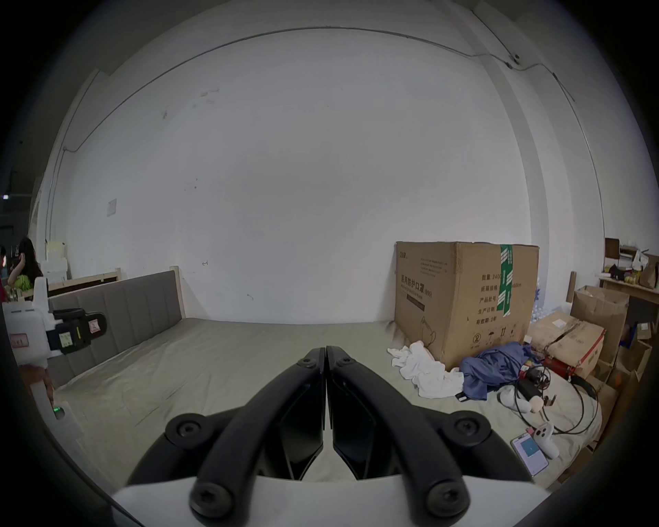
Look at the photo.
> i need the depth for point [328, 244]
Roughly 1135 millimeters.
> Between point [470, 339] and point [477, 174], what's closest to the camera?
Point [470, 339].
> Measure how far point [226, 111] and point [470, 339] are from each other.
Roughly 1977 millimeters.
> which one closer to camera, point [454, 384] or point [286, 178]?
Point [454, 384].
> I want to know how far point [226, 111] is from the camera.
Roughly 1032 millimeters.
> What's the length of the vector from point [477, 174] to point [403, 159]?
Roughly 618 millimeters.
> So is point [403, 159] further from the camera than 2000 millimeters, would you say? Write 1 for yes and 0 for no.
0
